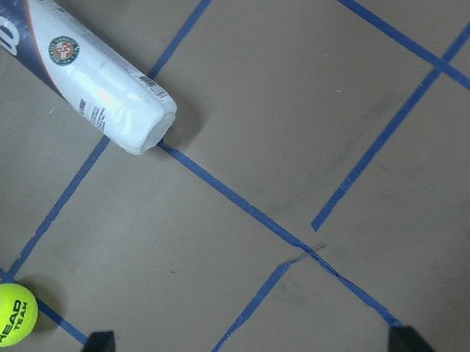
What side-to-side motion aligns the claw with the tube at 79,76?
Best guess: 146 mm left.
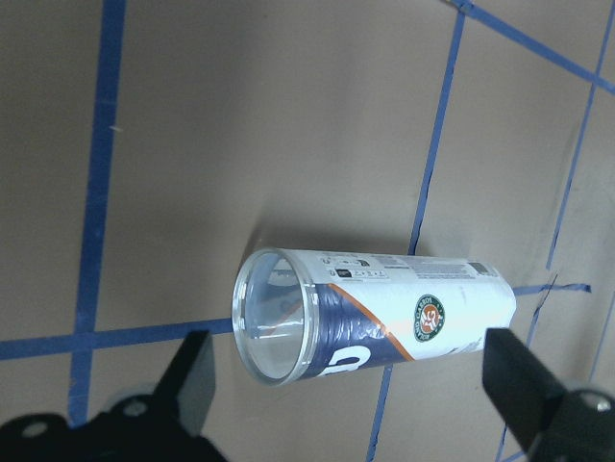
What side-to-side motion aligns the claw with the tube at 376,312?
Best guess: 20 mm right.
